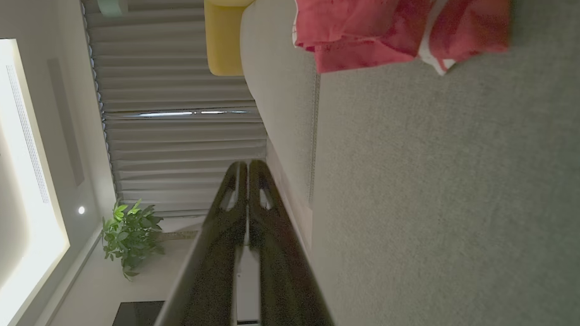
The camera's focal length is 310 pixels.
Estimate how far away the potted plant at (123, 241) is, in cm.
323.1
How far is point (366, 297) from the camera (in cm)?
25.2
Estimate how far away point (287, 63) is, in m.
0.655
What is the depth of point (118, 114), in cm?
373.0
